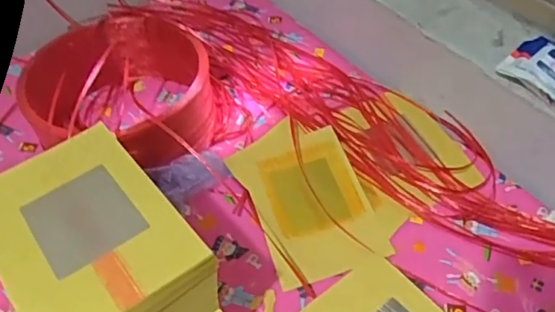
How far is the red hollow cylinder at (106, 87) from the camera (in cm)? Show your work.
Edge pixels: (17, 93), (213, 93)
Physical size ≈ 30.0 cm
Apparent size = 213 - 17 = 196 px
Focal length ≈ 520 px
Depth = focal length × physical size / apparent size = 520 × 30.0 / 196 = 79.6 cm
